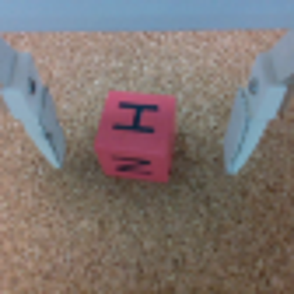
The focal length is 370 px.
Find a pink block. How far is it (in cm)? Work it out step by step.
Pixel: (134, 138)
Endpoints: (100, 133), (173, 139)
Size in pixels = sqrt((173 - 100)^2 + (139 - 133)^2) = 73 px
Actual size ≈ 3.4 cm
Depth = focal length * actual size / size in pixels = 370 * 3.4 / 73 = 17.2 cm
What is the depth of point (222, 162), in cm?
20.7
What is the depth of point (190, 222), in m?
0.191
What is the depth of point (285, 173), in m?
0.202
